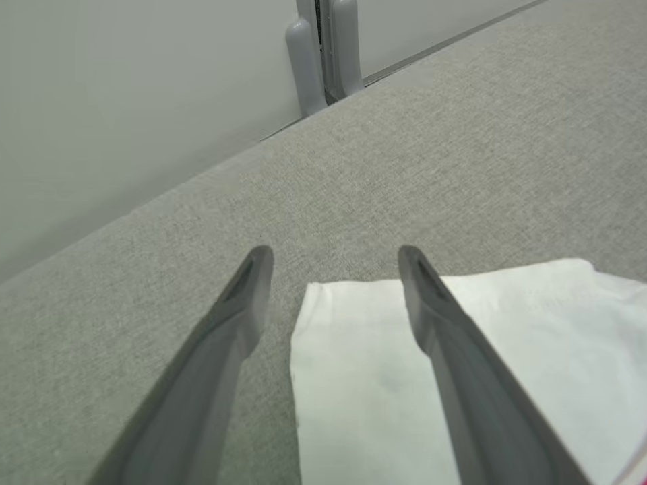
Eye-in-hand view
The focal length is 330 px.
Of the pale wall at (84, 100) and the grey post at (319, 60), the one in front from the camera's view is the pale wall.
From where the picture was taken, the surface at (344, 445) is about 4.6in away.
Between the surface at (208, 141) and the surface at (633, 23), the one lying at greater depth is the surface at (208, 141).
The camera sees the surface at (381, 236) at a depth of 6.0in.
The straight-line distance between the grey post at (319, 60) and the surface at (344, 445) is 20.9in.
